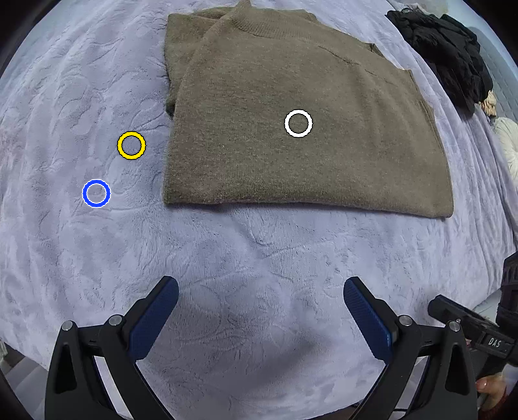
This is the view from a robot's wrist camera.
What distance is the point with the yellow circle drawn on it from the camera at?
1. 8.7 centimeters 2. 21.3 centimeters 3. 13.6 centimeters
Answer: 3. 13.6 centimeters
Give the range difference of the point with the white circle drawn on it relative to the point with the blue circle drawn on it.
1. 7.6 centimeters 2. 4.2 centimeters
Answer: 2. 4.2 centimeters
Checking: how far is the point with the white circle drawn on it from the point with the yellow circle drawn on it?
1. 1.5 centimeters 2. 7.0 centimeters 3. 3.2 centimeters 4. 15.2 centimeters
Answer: 4. 15.2 centimeters
